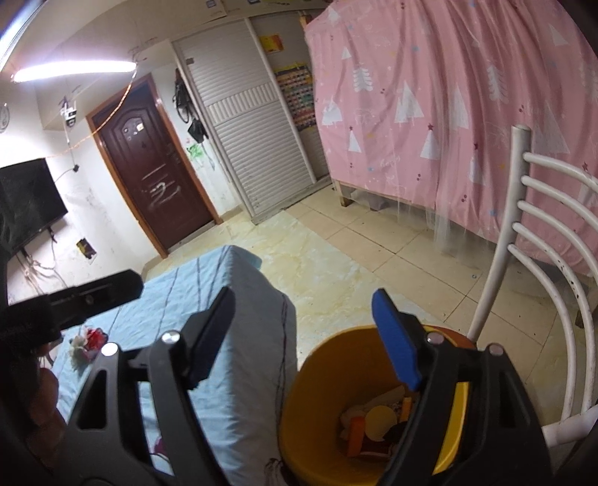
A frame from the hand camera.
Query: What is the distance between the camera and the spot at (342, 128) in metres? Digits only.
Result: 1.42
Query: What is the distance between the camera and the spot at (295, 175) in metres? Digits only.
Result: 2.24
Query: What is the distance between the camera and the spot at (422, 205) in metres? Digits only.
Result: 1.10
